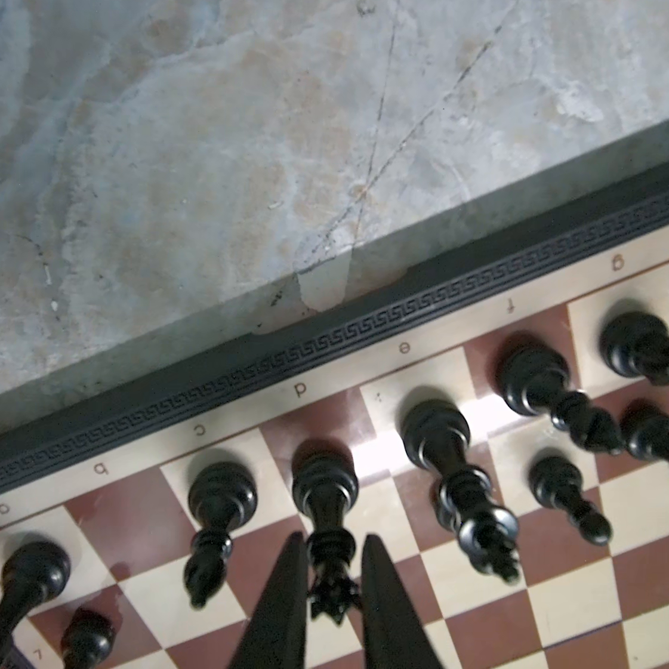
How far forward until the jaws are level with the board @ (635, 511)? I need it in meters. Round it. 0.03 m
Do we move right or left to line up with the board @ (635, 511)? right
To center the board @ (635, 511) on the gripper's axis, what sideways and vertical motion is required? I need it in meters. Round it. 0.10 m right and 0.03 m down
